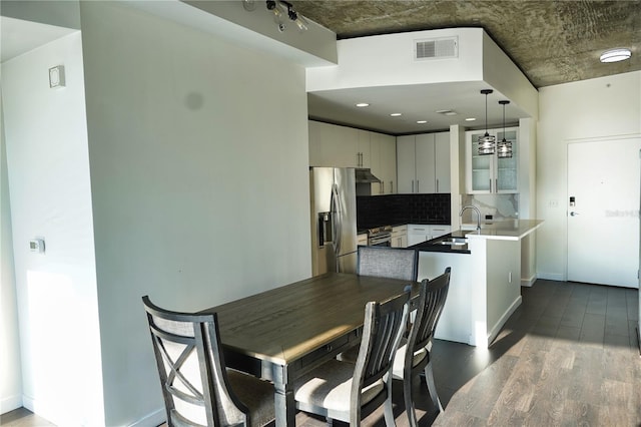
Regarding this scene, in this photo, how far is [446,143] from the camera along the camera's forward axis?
705cm

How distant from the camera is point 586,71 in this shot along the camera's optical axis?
220 inches

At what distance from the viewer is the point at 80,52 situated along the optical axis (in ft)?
7.90

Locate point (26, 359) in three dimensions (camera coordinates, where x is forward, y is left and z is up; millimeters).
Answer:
(3049, 1999, -991)

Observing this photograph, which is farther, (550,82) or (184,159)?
(550,82)

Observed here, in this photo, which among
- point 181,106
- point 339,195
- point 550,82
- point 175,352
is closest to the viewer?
point 175,352

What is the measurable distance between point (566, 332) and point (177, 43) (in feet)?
13.8

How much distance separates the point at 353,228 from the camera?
17.1 ft

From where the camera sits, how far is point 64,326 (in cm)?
270

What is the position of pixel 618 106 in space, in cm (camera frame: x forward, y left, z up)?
(582, -387, 138)

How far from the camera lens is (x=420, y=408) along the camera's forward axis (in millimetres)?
2926

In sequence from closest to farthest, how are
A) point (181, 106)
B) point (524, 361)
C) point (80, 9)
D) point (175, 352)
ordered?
point (175, 352)
point (80, 9)
point (181, 106)
point (524, 361)

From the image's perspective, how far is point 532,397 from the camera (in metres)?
3.00

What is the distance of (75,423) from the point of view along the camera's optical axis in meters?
2.70

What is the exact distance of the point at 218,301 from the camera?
3205 millimetres

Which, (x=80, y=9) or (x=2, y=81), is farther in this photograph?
(x=2, y=81)

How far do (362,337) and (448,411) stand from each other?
3.73 ft

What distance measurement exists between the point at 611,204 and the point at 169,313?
6119 mm

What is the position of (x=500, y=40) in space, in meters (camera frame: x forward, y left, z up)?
(4.13, -1.66, 1.59)

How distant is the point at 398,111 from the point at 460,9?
1876mm

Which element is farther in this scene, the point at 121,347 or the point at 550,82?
the point at 550,82

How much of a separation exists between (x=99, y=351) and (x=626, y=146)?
637cm

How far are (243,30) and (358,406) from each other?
8.07 ft
